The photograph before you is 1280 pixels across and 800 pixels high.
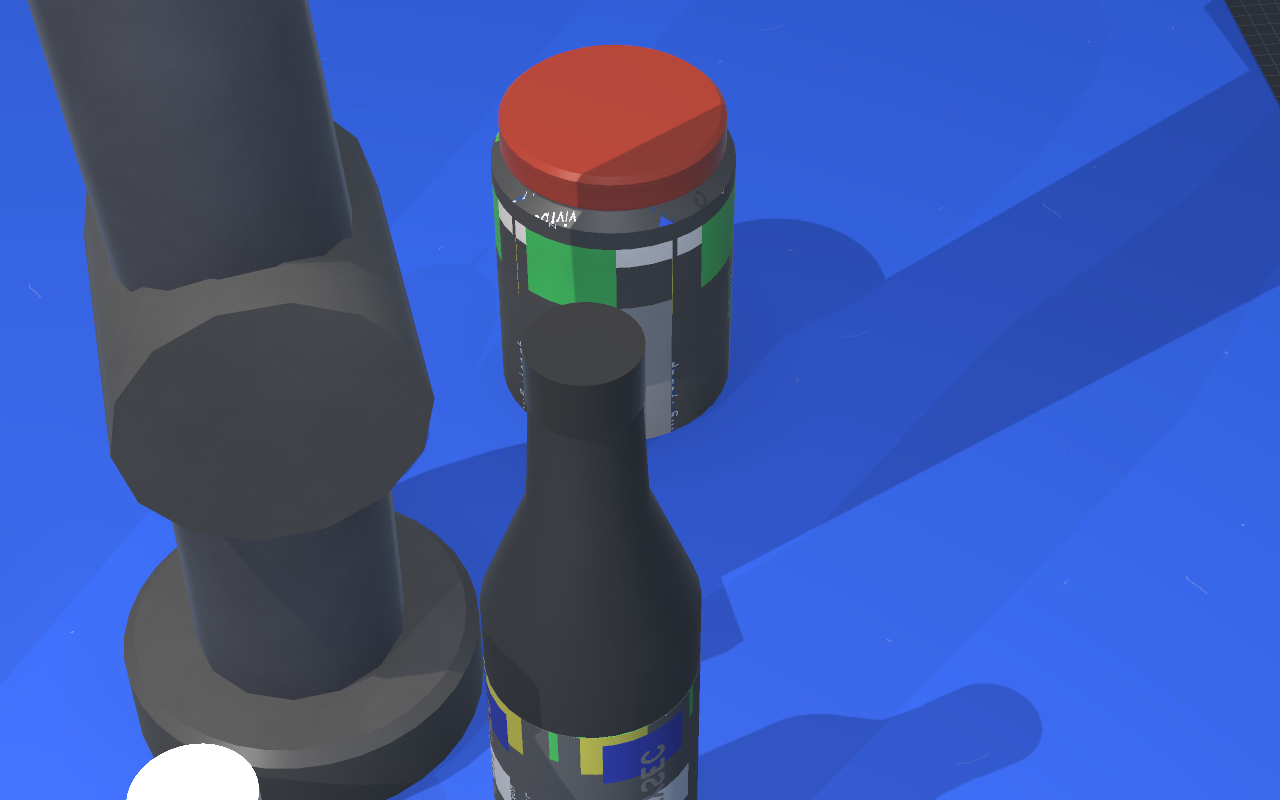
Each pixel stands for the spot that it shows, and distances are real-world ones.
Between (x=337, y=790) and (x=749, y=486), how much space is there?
0.659 feet

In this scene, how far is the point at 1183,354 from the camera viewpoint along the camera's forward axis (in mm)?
898

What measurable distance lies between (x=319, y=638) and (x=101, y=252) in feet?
0.465

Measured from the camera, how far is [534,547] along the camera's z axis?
1.956 ft

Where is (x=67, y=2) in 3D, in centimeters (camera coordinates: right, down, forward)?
(-13.6, -9.5, 55.4)

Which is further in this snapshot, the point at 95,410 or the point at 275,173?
the point at 95,410

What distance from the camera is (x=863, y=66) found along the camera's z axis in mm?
1033

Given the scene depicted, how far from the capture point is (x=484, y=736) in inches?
30.19

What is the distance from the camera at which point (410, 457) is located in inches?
25.69

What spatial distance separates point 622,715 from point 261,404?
128 mm

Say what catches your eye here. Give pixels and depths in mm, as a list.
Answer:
- jar [620,213]: 787 mm

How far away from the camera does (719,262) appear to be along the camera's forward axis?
2.705 ft

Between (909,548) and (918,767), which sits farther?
(909,548)

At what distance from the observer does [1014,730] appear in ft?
2.519

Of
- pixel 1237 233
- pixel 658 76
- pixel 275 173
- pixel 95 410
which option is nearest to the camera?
pixel 275 173

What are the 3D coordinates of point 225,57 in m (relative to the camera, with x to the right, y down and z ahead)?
(-0.101, -0.083, 0.566)

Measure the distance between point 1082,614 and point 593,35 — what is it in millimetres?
385

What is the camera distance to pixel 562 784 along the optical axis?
2.094ft
